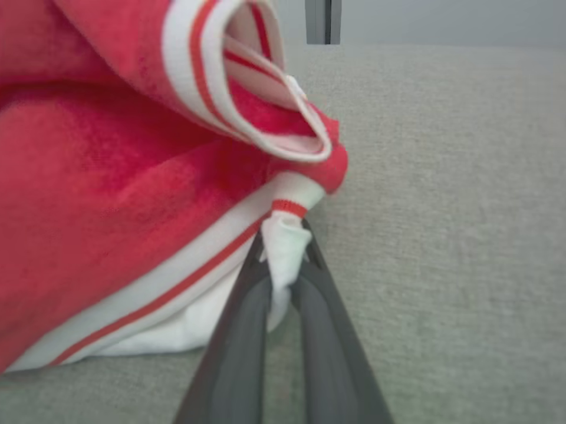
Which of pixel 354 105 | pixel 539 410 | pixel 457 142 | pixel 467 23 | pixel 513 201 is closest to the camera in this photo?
pixel 539 410

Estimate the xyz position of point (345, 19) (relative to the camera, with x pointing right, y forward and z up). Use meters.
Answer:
(0.111, 0.496, 0.342)

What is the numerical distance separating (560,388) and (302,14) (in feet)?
1.94

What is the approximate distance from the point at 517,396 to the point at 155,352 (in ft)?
0.39

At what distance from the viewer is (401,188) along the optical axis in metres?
0.14

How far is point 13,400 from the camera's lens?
0.10m

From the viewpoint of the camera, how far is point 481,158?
146mm

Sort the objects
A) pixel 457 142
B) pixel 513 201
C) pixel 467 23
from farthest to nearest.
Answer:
pixel 467 23 → pixel 457 142 → pixel 513 201

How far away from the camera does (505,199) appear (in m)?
0.13

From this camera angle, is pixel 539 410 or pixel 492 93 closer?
pixel 539 410

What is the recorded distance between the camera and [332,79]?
0.697 feet

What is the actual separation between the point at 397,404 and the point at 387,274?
4.3 cm

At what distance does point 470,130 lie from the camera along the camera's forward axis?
0.529 feet

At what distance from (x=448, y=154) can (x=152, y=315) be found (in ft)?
0.52

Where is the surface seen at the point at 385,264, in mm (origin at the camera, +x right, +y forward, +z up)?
(41, 114, -21)

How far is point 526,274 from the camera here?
0.349ft

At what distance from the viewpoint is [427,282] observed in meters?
0.11

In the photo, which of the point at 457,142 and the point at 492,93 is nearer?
the point at 457,142

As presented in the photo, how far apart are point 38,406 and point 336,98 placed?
8.41 inches

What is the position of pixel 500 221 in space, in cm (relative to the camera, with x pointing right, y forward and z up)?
(9.4, 12.2, -0.4)

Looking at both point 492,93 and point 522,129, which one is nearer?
point 522,129

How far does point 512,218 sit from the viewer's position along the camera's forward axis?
4.80 inches

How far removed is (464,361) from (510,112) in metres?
0.16
